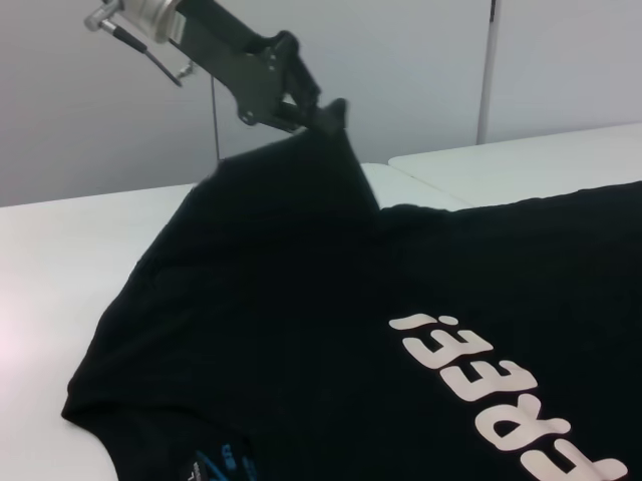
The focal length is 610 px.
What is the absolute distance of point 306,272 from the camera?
1.661 feet

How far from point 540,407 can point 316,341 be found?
0.486ft

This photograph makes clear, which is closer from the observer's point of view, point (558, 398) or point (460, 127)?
point (558, 398)

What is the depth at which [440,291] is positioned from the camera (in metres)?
0.484

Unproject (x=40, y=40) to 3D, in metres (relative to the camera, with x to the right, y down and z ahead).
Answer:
(-0.358, -0.252, 0.766)

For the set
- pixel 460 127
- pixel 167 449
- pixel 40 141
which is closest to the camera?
pixel 167 449

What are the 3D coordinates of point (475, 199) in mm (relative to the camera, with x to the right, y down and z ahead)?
(169, -48, 689)

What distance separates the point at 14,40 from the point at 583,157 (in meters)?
0.758

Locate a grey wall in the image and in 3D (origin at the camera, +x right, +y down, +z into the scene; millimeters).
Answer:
(421, 69), at (138, -252, 889)

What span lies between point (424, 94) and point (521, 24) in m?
0.172

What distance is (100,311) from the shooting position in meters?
0.462

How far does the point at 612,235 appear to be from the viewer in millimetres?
588

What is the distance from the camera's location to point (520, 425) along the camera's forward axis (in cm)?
33.8

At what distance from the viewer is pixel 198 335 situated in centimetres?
42.7

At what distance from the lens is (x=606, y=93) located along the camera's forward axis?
0.992 m

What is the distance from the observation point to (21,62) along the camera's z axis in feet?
2.523

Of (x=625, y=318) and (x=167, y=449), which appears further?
(x=625, y=318)

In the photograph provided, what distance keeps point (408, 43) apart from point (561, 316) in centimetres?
53.9
